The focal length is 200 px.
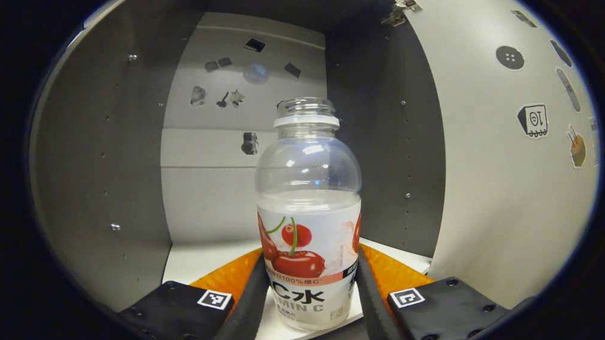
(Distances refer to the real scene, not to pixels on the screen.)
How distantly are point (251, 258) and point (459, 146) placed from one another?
254mm

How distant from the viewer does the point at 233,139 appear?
13.24 inches

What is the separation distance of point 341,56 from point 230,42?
26.9 centimetres

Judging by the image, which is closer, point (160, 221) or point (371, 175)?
point (160, 221)

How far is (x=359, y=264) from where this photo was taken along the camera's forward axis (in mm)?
111

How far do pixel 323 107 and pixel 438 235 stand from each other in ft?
0.814

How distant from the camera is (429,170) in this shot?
22.4 centimetres

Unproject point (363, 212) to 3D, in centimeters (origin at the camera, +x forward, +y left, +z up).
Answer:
(34.6, -11.6, -9.3)

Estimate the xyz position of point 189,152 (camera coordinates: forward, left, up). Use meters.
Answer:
(0.299, 0.201, 0.032)

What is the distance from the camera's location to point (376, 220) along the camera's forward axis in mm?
315

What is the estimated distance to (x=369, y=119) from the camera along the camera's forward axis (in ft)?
1.065

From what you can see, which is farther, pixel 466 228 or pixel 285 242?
pixel 466 228

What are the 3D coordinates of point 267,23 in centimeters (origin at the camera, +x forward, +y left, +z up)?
(36.3, 9.8, 43.8)

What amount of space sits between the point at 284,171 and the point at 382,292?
0.090 metres

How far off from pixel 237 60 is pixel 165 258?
448 millimetres

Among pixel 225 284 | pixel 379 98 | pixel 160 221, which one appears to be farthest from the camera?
pixel 379 98

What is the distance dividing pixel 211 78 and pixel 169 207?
0.962 ft

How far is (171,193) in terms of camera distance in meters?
0.284

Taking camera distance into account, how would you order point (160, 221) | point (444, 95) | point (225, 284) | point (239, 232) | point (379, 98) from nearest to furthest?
point (225, 284) < point (444, 95) < point (160, 221) < point (379, 98) < point (239, 232)

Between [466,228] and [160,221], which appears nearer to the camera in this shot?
[466,228]

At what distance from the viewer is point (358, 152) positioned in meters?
0.357

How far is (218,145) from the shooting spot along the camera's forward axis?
1.060ft

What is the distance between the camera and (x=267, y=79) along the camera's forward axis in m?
0.370
